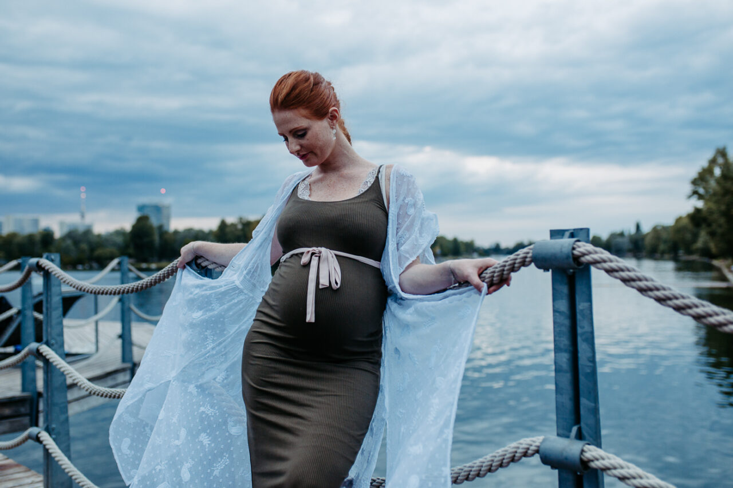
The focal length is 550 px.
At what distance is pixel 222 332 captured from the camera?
7.70ft

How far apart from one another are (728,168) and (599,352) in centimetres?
3711

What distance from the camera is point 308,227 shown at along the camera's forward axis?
80.8 inches

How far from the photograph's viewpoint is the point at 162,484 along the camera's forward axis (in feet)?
6.66

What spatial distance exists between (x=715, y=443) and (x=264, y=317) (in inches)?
625

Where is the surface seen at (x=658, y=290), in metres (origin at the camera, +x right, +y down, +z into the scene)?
(0.67, 0.11, 1.27)

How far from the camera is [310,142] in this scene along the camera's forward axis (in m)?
2.09

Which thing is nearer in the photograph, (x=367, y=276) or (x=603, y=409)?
(x=367, y=276)

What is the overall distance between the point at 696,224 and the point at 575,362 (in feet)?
217

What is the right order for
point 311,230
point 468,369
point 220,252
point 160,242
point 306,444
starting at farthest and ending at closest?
1. point 160,242
2. point 468,369
3. point 220,252
4. point 311,230
5. point 306,444

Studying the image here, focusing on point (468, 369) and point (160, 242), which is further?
point (160, 242)

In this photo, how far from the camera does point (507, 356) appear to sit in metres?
22.5

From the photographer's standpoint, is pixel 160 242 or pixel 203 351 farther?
pixel 160 242

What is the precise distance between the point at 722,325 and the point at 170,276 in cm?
219

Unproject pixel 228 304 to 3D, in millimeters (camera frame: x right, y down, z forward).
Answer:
(-597, 262, 2383)

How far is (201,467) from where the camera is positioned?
208cm

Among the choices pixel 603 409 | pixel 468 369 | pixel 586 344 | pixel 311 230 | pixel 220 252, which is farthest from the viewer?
pixel 468 369

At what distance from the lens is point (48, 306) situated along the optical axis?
9.78ft

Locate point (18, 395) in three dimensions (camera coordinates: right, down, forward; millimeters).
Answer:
(-3761, 1641, 5965)

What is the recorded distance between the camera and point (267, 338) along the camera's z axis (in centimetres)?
198

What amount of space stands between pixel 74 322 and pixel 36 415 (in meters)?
1.24

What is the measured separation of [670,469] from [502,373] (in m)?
7.32

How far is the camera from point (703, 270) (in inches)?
2724
